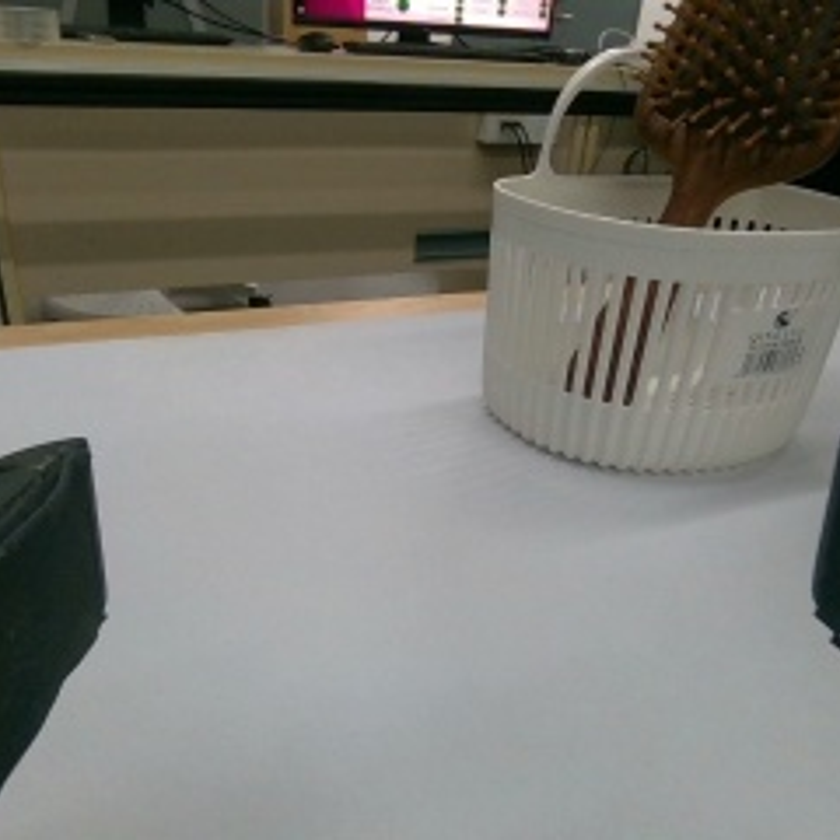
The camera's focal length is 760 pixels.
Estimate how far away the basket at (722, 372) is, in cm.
31.2
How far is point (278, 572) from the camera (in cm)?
24.3
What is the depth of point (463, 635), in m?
0.22
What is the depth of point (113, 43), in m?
1.28
